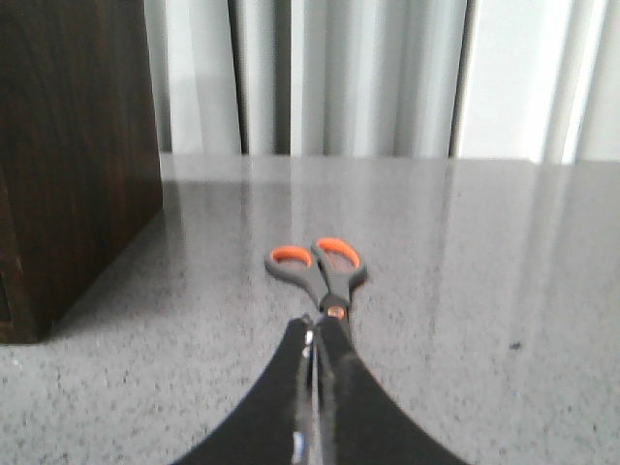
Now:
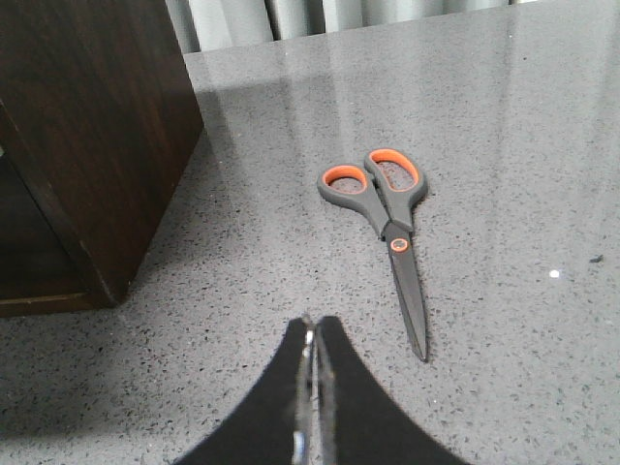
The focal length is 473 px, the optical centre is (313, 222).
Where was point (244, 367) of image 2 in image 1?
[160, 409]
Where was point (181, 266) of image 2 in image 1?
[112, 315]
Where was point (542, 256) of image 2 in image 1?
[467, 339]
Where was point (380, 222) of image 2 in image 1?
[320, 294]
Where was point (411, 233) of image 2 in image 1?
[348, 308]
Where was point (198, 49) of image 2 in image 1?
[170, 151]
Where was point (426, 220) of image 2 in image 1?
[363, 300]
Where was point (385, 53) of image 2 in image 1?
[340, 176]
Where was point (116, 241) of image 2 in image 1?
[52, 274]
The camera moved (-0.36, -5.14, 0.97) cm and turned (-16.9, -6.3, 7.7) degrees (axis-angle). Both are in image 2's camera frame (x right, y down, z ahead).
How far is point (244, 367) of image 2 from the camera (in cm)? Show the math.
Same point in image 1: (160, 409)
Lens distortion: small
With the camera's turn undone = (160, 409) rotated by (16.9, 6.3, -7.7) degrees = (239, 272)
Parallax in y = 272 - 367 = -95 px
Pixels from centre = 272 - 222 = 50 px
Depth = (focal length * move down - pixels from centre * move ahead) / parallax = (473 * (-5.14) - 50 * 0.97) / (-95) = (-2431.22 - 48.5) / (-95) = -2479.72 / (-95) = 26.1 cm
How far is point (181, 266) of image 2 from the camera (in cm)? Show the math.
Same point in image 1: (112, 315)
Lens distortion: small
With the camera's turn undone = (112, 315) rotated by (16.9, 6.3, -7.7) degrees = (179, 195)
Parallax in y = 195 - 266 = -71 px
Pixels from centre = 195 - 222 = -27 px
Depth = (focal length * move down - pixels from centre * move ahead) / parallax = (473 * (-5.14) - (-27) * 0.97) / (-71) = (-2431.22 - (-26.19)) / (-71) = -2405.03 / (-71) = 33.9 cm
